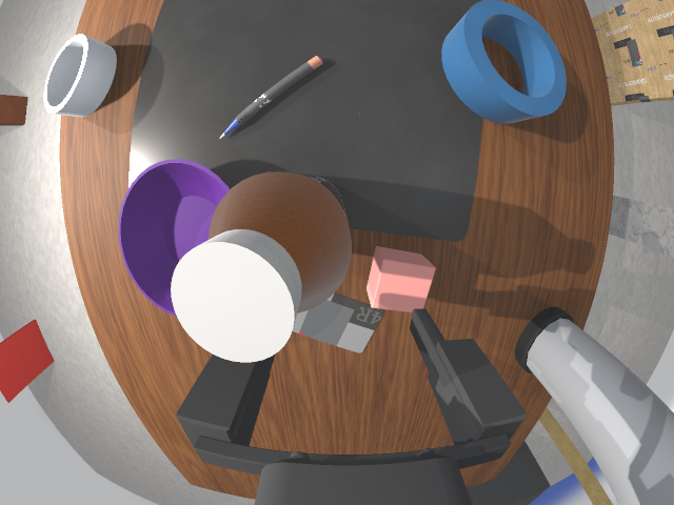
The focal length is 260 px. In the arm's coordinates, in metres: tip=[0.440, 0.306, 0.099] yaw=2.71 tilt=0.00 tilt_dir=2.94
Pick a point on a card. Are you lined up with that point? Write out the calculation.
Card: pixel (339, 322)
Going straight down, the gripper lands at: (344, 270)
Offset right in the image ~ -0.002 m
Offset up in the image ~ -0.053 m
Image right, in the arm's axes = (cos(yaw), sin(yaw)) = (cos(2.71), sin(2.71)) = (-0.908, 0.418)
Image up, in the arm's axes = (-sin(yaw), cos(yaw)) = (-0.418, -0.908)
Move = offset right * image right + offset up * image up = -0.002 * (-0.908, 0.418) + (-0.053) * (-0.418, -0.908) = (0.024, 0.047) m
Goal = tip + move = (0.440, 0.306) + (0.024, 0.047) = (0.464, 0.353) m
Distance to move = sqrt(0.024**2 + 0.047**2) = 0.053 m
Lined up (within 0.02 m)? 0.053 >= 0.02, so no
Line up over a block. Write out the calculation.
Block: pixel (399, 280)
Going straight down, the gripper lands at: (344, 270)
Offset right in the image ~ 0.039 m
Offset up in the image ~ 0.007 m (measured parallel to the ground, though from here the point appears below the landing spot)
Image right, in the arm's axes = (cos(yaw), sin(yaw)) = (cos(2.71), sin(2.71)) = (-0.908, 0.418)
Image up, in the arm's axes = (-sin(yaw), cos(yaw)) = (-0.418, -0.908)
Move = offset right * image right + offset up * image up = 0.039 * (-0.908, 0.418) + 0.007 * (-0.418, -0.908) = (-0.038, 0.010) m
Goal = tip + move = (0.440, 0.306) + (-0.038, 0.010) = (0.402, 0.316) m
Distance to move = sqrt((-0.038)**2 + 0.010**2) = 0.039 m
Lined up before the move (within 0.02 m)? 0.039 >= 0.02, so no
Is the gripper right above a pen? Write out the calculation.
Pen: pixel (274, 93)
Going straight down, the gripper lands at: (344, 270)
Offset right in the image ~ -0.062 m
Offset up in the image ~ 0.147 m
Image right, in the arm's axes = (cos(yaw), sin(yaw)) = (cos(2.71), sin(2.71)) = (-0.908, 0.418)
Image up, in the arm's axes = (-sin(yaw), cos(yaw)) = (-0.418, -0.908)
Move = offset right * image right + offset up * image up = -0.062 * (-0.908, 0.418) + 0.147 * (-0.418, -0.908) = (-0.005, -0.159) m
Goal = tip + move = (0.440, 0.306) + (-0.005, -0.159) = (0.435, 0.147) m
Distance to move = sqrt((-0.005)**2 + (-0.159)**2) = 0.159 m
Lined up (within 0.02 m)? 0.159 >= 0.02, so no
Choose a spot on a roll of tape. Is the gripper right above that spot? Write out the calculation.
Roll of tape: pixel (483, 79)
Going straight down, the gripper lands at: (344, 270)
Offset right in the image ~ 0.090 m
Offset up in the image ~ 0.160 m
Image right, in the arm's axes = (cos(yaw), sin(yaw)) = (cos(2.71), sin(2.71)) = (-0.908, 0.418)
Image up, in the arm's axes = (-sin(yaw), cos(yaw)) = (-0.418, -0.908)
Move = offset right * image right + offset up * image up = 0.090 * (-0.908, 0.418) + 0.160 * (-0.418, -0.908) = (-0.149, -0.108) m
Goal = tip + move = (0.440, 0.306) + (-0.149, -0.108) = (0.291, 0.198) m
Distance to move = sqrt((-0.149)**2 + (-0.108)**2) = 0.184 m
Lined up (within 0.02 m)? 0.184 >= 0.02, so no
